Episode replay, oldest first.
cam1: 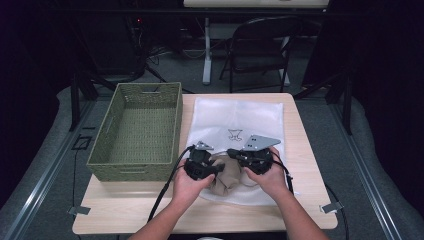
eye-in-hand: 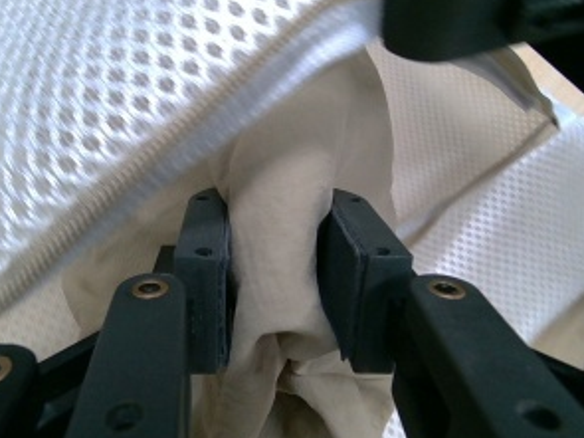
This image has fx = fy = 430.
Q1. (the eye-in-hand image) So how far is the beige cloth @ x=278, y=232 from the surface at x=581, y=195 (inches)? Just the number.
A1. 8.0

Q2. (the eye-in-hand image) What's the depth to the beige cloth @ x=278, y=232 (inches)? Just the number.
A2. 3.6

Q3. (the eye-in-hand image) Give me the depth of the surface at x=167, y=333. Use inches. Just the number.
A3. 2.4

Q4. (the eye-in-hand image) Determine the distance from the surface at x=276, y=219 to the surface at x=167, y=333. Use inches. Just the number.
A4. 1.5

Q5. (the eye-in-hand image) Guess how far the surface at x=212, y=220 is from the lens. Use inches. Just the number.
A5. 3.6

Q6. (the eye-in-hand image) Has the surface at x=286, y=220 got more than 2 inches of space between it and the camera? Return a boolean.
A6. True

